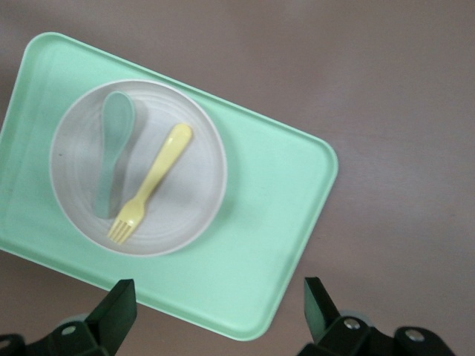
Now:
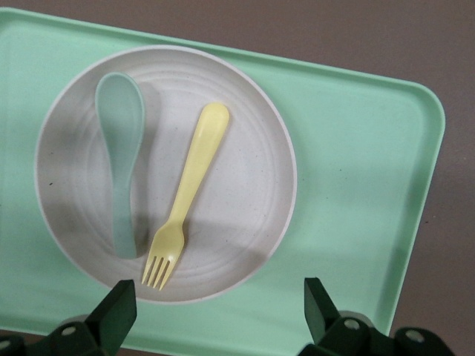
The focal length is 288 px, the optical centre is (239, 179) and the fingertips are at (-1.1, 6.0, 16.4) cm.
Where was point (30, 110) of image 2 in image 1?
[58, 101]
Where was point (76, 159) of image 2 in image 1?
[81, 142]
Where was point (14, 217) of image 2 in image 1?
[29, 173]
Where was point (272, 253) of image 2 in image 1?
[200, 234]
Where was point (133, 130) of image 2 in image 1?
[124, 131]
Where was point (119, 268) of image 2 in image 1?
[94, 223]
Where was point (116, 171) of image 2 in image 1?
[106, 156]
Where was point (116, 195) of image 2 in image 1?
[103, 172]
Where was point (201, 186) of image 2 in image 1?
[163, 178]
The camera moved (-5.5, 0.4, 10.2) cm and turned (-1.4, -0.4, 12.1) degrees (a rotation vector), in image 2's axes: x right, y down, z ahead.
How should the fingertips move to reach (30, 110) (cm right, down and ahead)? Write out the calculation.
Same point in image 1: (58, 101)
Lens distortion: small, but the point shifts too little to triangulate reliably
Depth ≈ 23.3 cm
Right of the camera ≈ -17.1 cm
Down from the camera ≈ -5.7 cm
From the fingertips = (right, down, depth) − fingertips = (-17.1, -5.7, 23.3) − (-1.1, 6.0, 16.4) = (-16.0, -11.7, 6.9) cm
Would closing now pinch that exact spot? no
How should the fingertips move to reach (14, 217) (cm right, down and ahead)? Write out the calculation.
Same point in image 1: (29, 173)
Lens distortion: small
Corrected for the turn = (29, 173) rotated by (1.4, 0.4, -12.1) degrees = (35, 210)
Shift in x = 35 − 14 = 21 px
Pixels from centre = 35 − 239 = -204 px
Depth = (focal length × move right − pixels from centre × move ahead) / shift = (288 × (-5.5) − (-204) × 10.2) / 21 = (-1584 − (-2080.8)) / 21 = 496.8 / 21 = 23.7 cm
Right of the camera ≈ -18.7 cm
Down from the camera ≈ 3.2 cm
From the fingertips = (right, down, depth) − fingertips = (-18.7, 3.2, 23.7) − (-1.1, 6.0, 16.4) = (-17.6, -2.8, 7.3) cm
Would closing now pinch that exact spot? no
